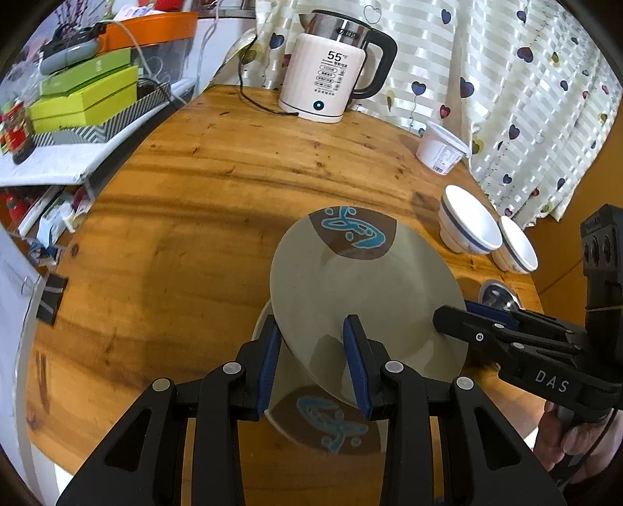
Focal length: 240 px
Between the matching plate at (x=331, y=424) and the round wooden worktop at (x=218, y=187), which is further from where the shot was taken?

the round wooden worktop

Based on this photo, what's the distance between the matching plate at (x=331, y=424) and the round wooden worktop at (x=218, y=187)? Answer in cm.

approx. 25.1 cm

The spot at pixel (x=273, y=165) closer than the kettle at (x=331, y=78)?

yes

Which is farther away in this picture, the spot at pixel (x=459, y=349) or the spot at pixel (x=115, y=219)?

the spot at pixel (x=115, y=219)

